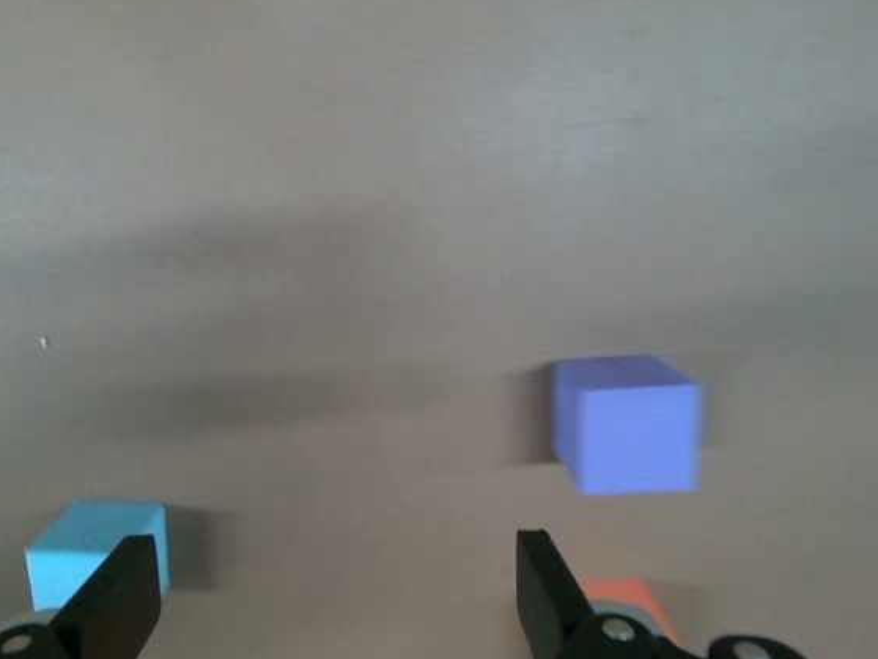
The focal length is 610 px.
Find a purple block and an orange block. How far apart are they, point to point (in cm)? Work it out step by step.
Purple block: at (625, 422), depth ≈ 31.9 cm
Orange block: at (634, 600), depth ≈ 39.4 cm
Difference across the image ≈ 13.4 cm
Depth difference = 39.4 − 31.9 = 7.5 cm
Total distance = √(difference across the image² + depth difference²) = √(13.4² + 7.5²) = 15.4 cm
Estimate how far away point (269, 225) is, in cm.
36.6
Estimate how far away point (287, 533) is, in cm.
41.4
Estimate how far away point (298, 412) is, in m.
0.393
